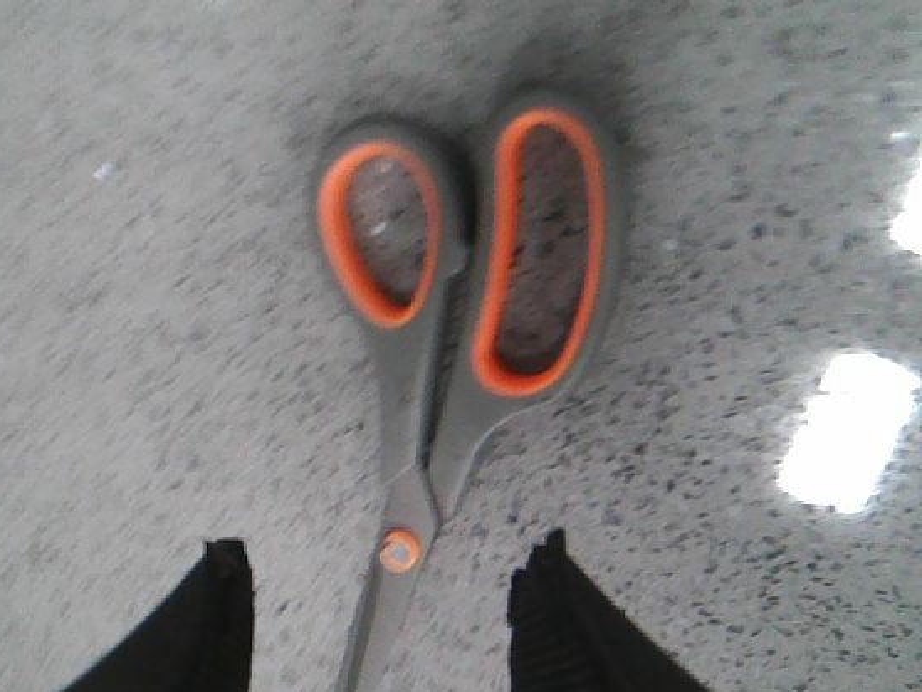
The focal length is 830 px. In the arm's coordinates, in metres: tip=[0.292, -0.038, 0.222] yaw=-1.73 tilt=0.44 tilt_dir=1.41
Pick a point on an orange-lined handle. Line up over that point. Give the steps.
Orange-lined handle: pixel (368, 294)
Spot straight below the gripper: (543, 393)
Offset right in the image ≈ -0.047 m
Offset up in the image ≈ 0.016 m
Image right, in the arm's axes = (cos(yaw), sin(yaw)) = (cos(-1.73), sin(-1.73)) = (-0.159, -0.987)
Image up, in the arm's axes = (-sin(yaw), cos(yaw)) = (0.987, -0.159)
Move = offset right × image right + offset up × image up = -0.047 × (-0.159, -0.987) + 0.016 × (0.987, -0.159) = (0.023, 0.044) m
Target = tip + move = (0.292, -0.038) + (0.023, 0.044) = (0.315, 0.006) m
Distance to move = √(0.023² + 0.044²) = 0.050 m
Lined up to begin with (within 0.02 m)? 0.050 ≥ 0.02, so no
